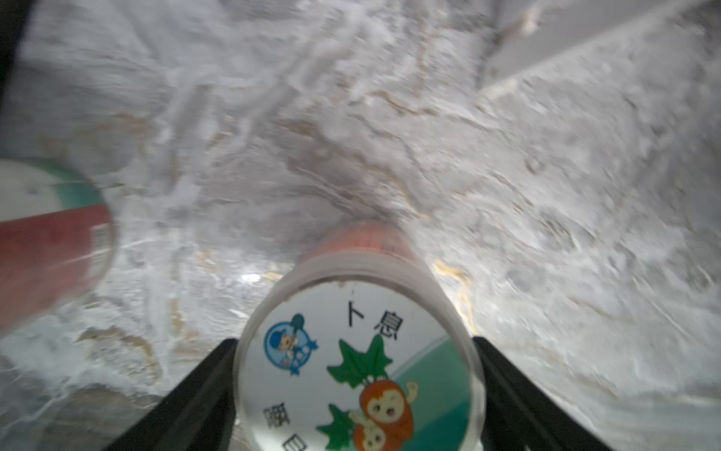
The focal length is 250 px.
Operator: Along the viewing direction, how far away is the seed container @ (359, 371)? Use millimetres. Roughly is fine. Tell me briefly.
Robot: Around 77 millimeters.
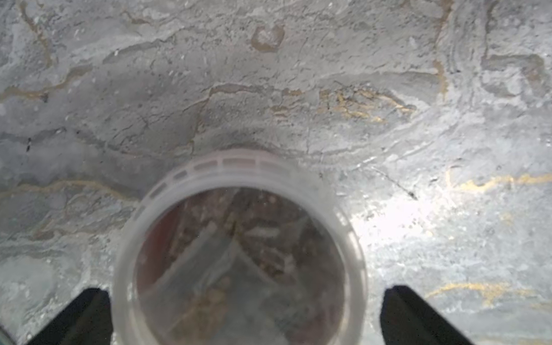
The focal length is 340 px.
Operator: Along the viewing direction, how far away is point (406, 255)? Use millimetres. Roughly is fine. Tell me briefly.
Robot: Around 165 millimeters.
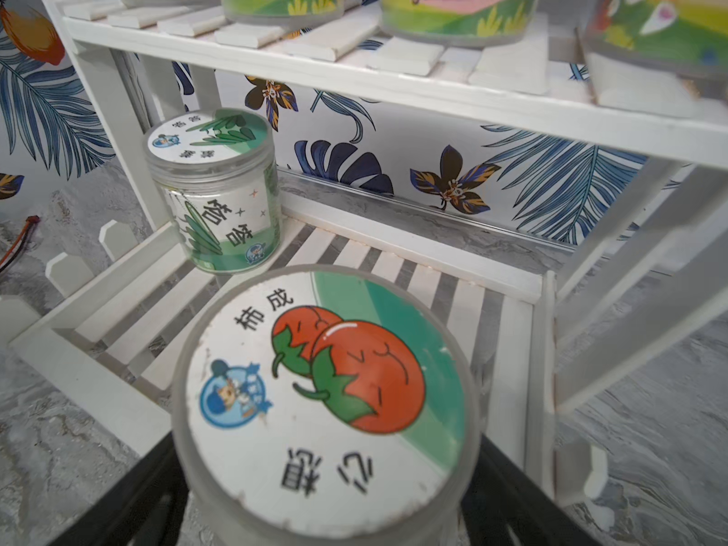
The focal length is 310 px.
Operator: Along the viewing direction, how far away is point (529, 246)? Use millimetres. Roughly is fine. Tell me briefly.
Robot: Around 487 millimeters.
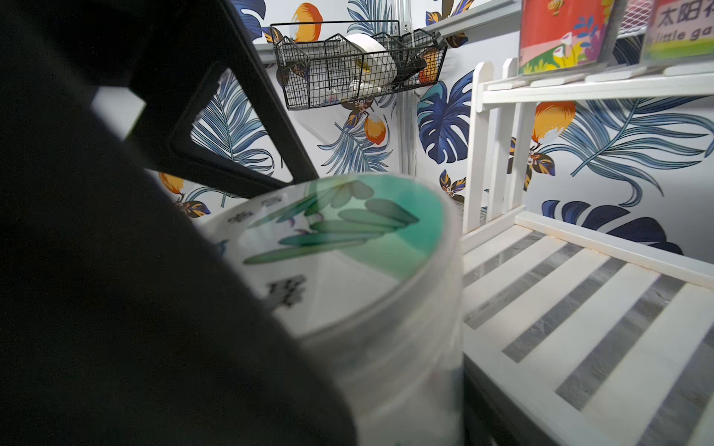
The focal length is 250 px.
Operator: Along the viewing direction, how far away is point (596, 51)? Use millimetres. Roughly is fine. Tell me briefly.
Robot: Around 178 millimeters.
